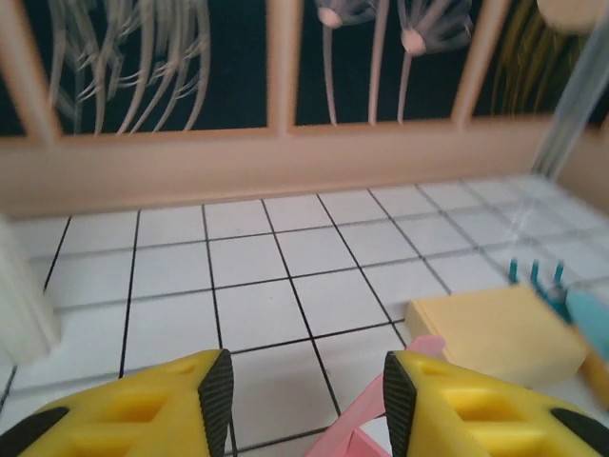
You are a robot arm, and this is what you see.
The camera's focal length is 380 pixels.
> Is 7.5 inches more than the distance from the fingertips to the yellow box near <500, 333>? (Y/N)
N.
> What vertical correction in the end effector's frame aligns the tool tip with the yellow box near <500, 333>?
Down: 7.8 inches.
